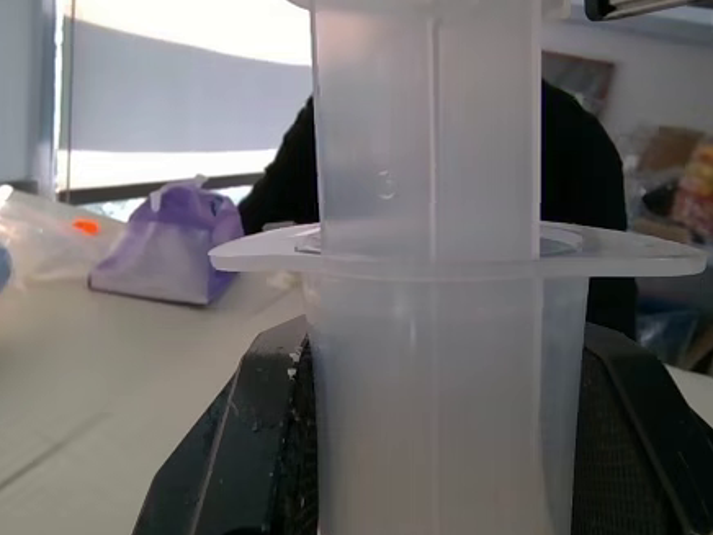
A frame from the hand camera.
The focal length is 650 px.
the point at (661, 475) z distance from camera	6.0 cm
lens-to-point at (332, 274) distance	7.8 cm
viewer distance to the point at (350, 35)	7.4 cm
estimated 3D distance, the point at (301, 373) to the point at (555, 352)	3.1 cm
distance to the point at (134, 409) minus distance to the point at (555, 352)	29.6 cm
